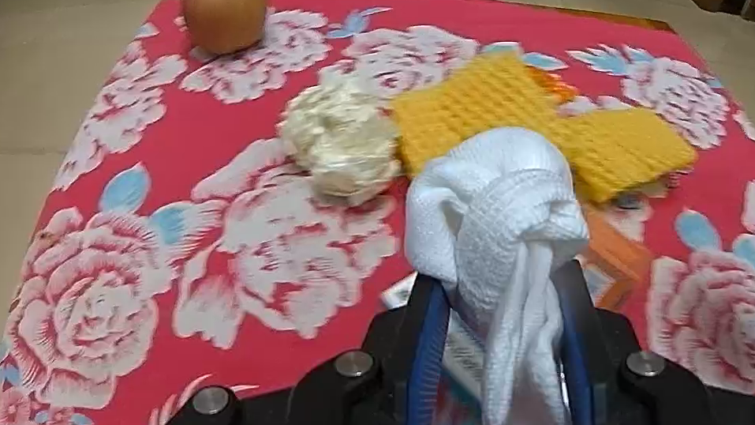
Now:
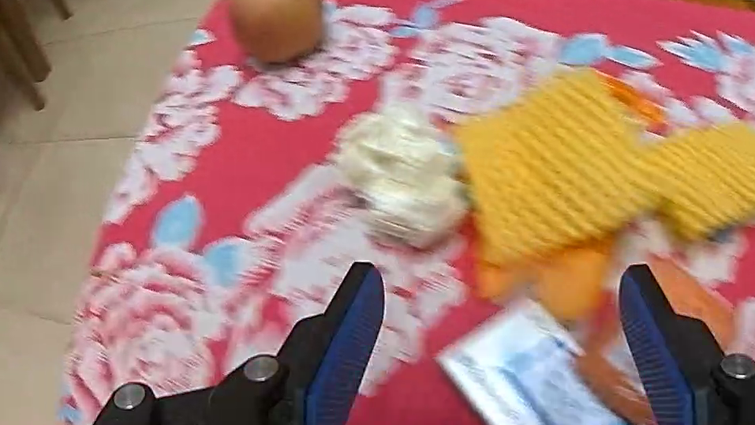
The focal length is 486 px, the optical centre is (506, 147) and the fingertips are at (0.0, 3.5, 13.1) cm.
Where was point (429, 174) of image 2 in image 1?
[372, 136]
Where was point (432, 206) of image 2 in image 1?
[375, 163]
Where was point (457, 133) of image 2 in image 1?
[392, 108]
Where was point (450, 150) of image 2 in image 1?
[389, 119]
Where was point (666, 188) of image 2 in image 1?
[579, 155]
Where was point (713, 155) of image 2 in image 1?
[621, 133]
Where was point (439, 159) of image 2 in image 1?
[381, 123]
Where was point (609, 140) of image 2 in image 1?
[529, 112]
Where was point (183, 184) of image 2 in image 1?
[130, 155]
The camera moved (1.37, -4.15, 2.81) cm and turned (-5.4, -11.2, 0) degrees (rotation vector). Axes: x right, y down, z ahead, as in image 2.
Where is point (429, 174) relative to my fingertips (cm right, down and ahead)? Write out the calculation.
In image 1: (372, 136)
Lens distortion: small
Corrected for the turn = (372, 136) rotated by (5.4, 11.2, 0) degrees = (470, 91)
Shift in y = 91 − 174 = -83 px
Pixels from centre = 91 − 147 = -56 px
Depth = (focal length × move down − pixels from centre × move ahead) / shift = (486 × (-4.15) − (-56) × 2.81) / (-83) = (-2016.9 − (-157.36)) / (-83) = -1859.54 / (-83) = 22.4 cm
Right of the camera = (x − centre x) × depth / focal length = (429 − 506) × 22.4 / 486 = -3.5 cm
Down from the camera = (y − centre y) × depth / focal length = (174 − 147) × 22.4 / 486 = 1.2 cm
Offset = (right, down, depth) − fingertips = (-3.5, 1.2, 22.4) − (0.0, 3.5, 13.1) = (-3.5, -2.3, 9.3) cm
Would the fingertips close on that exact spot? no
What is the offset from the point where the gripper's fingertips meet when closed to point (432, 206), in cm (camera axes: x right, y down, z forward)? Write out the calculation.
In image 1: (375, 163)
Lens distortion: small
Corrected for the turn = (375, 163) rotated by (5.4, 11.2, 0) degrees = (473, 117)
Shift in y = 117 − 206 = -89 px
Pixels from centre = 117 − 147 = -30 px
Depth = (focal length × move down − pixels from centre × move ahead) / shift = (486 × (-4.15) − (-30) × 2.81) / (-89) = (-2016.9 − (-84.3)) / (-89) = -1932.6 / (-89) = 21.7 cm
Right of the camera = (x − centre x) × depth / focal length = (432 − 506) × 21.7 / 486 = -3.3 cm
Down from the camera = (y − centre y) × depth / focal length = (206 − 147) × 21.7 / 486 = 2.6 cm
Offset = (right, down, depth) − fingertips = (-3.3, 2.6, 21.7) − (0.0, 3.5, 13.1) = (-3.3, -0.9, 8.6) cm
Would the fingertips close on that exact spot? no
